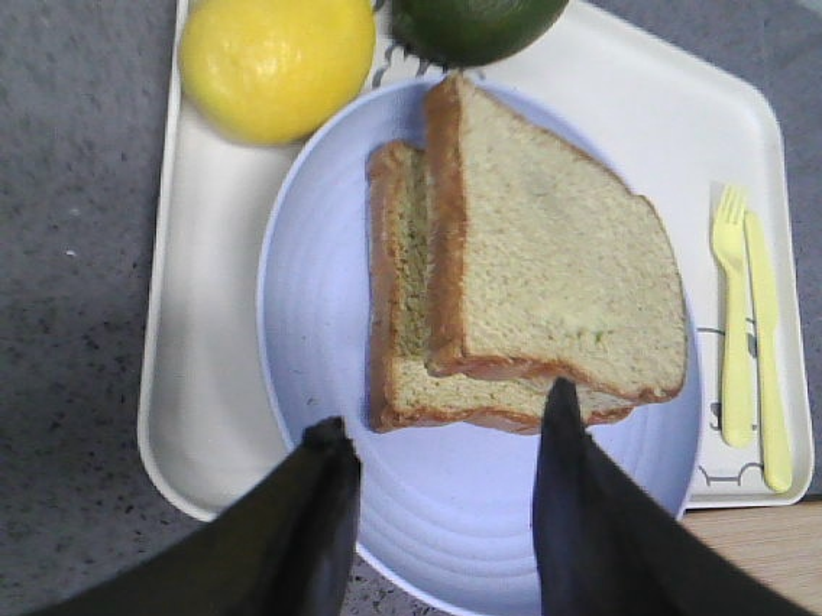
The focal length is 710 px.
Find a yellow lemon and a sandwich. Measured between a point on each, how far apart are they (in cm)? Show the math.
Yellow lemon: at (277, 57), depth ~ 23.9 cm
Sandwich: at (552, 275), depth ~ 26.7 cm
Offset in the image plane ~ 11.9 cm
Depth offset = 26.7 - 23.9 = 2.8 cm
Distance = sqrt(offset in the image plane**2 + depth offset**2) = sqrt(11.9**2 + 2.8**2) = 12.2 cm
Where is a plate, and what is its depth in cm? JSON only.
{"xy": [478, 521], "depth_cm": 29.4}
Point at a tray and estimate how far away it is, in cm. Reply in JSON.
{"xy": [203, 331], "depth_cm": 25.7}
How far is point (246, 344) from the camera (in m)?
0.266
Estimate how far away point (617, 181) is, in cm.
32.4
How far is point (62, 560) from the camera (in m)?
0.224
